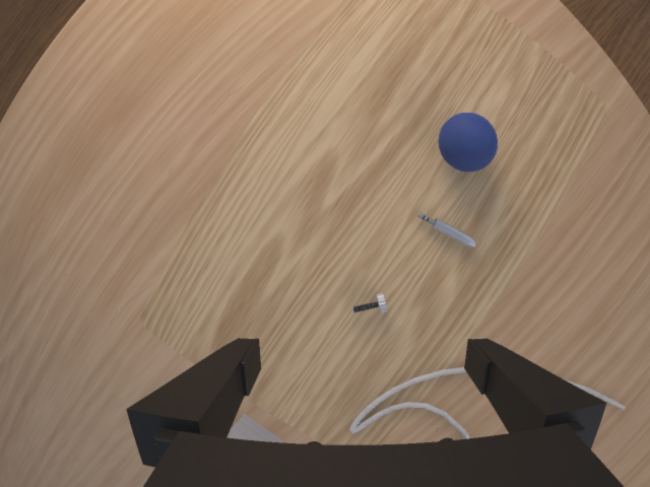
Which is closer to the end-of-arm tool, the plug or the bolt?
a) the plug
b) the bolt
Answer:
b)
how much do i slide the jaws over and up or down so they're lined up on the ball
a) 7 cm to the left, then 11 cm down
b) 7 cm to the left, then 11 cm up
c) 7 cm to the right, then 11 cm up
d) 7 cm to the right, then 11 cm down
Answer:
c)
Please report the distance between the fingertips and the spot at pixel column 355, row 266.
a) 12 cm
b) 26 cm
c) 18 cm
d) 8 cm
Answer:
a)
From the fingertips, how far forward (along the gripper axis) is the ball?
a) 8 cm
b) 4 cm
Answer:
a)
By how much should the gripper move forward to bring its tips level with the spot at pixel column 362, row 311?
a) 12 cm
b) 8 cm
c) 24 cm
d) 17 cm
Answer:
a)
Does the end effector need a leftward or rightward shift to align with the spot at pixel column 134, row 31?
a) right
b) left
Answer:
b)
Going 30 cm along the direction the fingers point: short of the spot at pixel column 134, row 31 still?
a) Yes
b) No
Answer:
b)
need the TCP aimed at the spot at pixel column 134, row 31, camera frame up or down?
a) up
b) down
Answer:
a)
